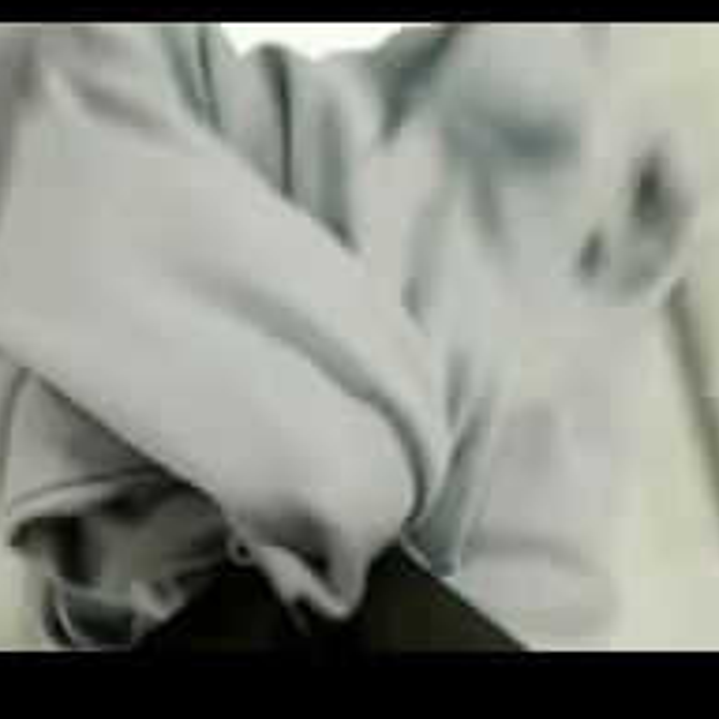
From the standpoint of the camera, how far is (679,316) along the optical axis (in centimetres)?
28.8

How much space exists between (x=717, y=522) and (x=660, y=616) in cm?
3.5

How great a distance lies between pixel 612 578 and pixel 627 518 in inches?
0.76

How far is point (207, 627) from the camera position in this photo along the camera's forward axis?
135mm

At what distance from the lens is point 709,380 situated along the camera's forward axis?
28.5cm

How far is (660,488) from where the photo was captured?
0.900 ft

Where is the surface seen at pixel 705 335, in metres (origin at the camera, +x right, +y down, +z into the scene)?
(0.113, -0.008, 0.288)

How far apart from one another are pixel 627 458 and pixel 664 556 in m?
0.032

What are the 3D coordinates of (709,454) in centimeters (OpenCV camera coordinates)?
(11.1, 3.1, 28.0)

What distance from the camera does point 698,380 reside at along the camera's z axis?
28.5 centimetres

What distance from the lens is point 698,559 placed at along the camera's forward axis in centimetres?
27.1

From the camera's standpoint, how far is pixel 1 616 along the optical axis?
0.239 m

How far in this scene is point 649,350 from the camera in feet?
0.935

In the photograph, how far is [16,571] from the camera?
0.243 meters

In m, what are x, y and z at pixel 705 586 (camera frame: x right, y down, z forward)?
(0.106, 0.070, 0.269)
